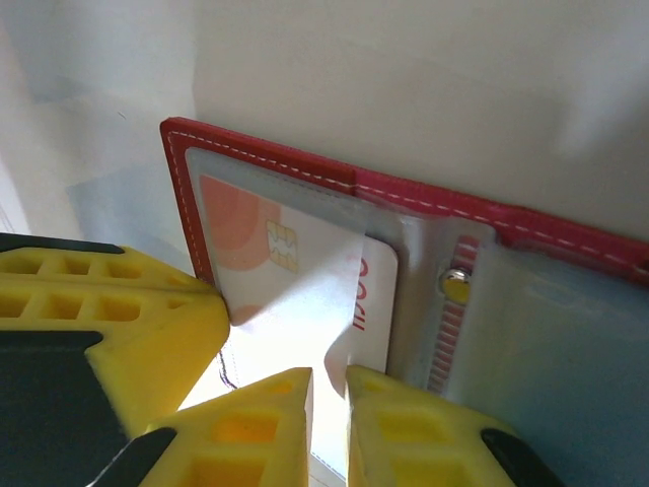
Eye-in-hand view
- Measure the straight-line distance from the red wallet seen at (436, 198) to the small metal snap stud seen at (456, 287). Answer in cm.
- It's about 1.5 cm.
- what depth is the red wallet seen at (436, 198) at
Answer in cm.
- That's 6.4 cm.
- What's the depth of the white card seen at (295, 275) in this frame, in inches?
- About 3.5 in.
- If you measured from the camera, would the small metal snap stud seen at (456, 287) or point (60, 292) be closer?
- That's the small metal snap stud seen at (456, 287).
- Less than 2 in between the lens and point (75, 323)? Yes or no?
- No
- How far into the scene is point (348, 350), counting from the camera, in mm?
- Its depth is about 88 mm.
